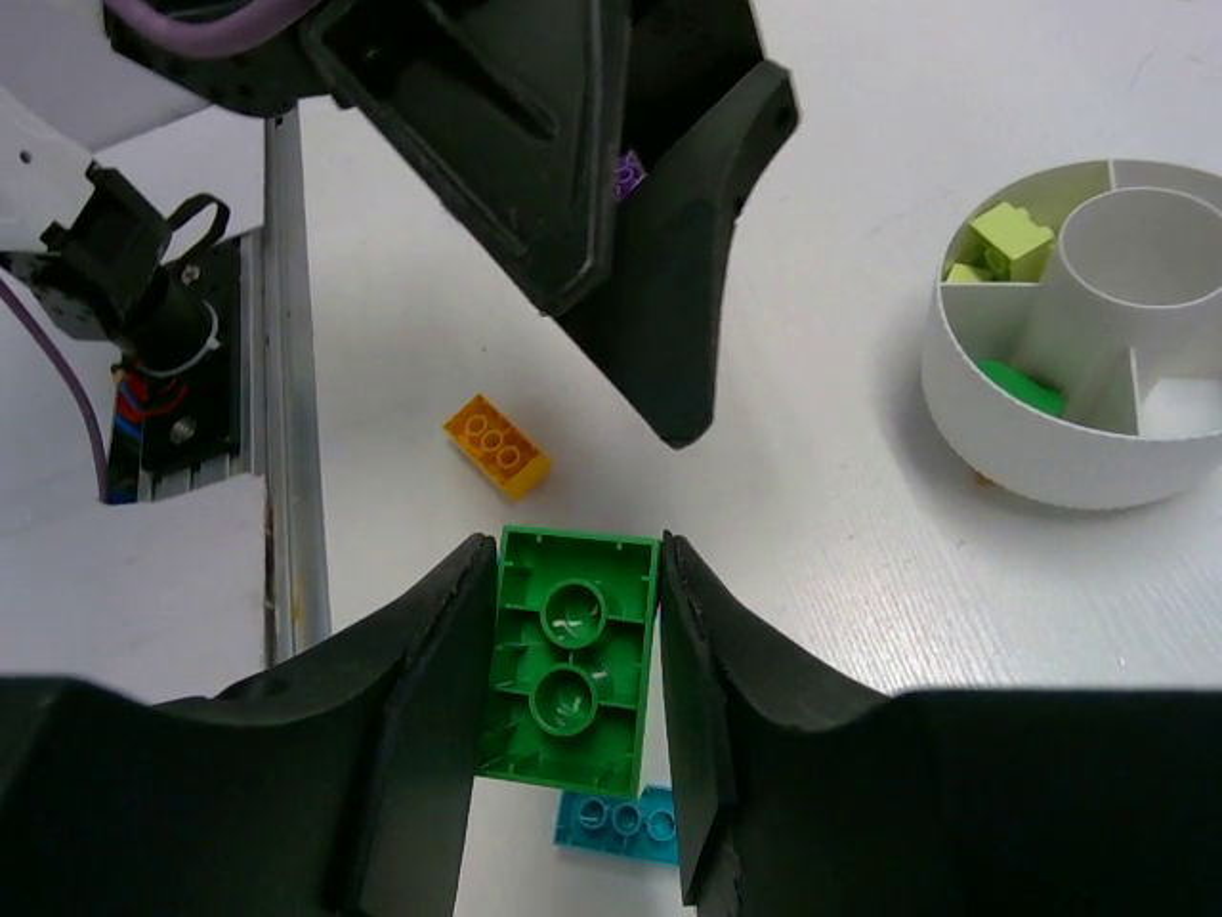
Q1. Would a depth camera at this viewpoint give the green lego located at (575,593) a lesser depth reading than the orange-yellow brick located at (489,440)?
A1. yes

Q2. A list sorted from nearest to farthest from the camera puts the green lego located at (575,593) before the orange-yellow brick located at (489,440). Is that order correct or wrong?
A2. correct

